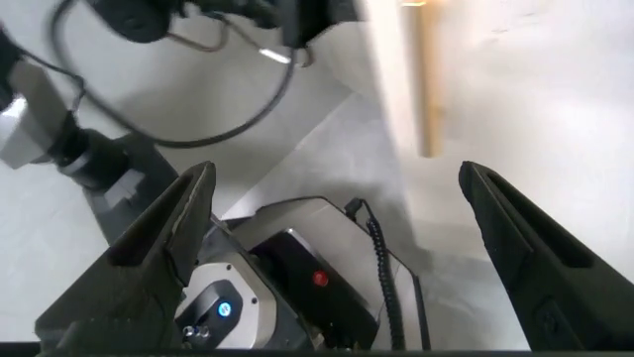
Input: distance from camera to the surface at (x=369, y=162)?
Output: 94.6 centimeters
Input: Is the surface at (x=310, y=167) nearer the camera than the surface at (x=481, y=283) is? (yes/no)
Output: no
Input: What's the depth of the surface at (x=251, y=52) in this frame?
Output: 71.9 centimeters
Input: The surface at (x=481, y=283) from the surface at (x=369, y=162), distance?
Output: 41.9 centimeters
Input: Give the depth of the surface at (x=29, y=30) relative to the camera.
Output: 48.7 centimeters
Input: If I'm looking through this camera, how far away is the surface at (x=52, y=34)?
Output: 50.4 centimeters
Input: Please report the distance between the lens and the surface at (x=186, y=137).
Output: 76.2 centimeters
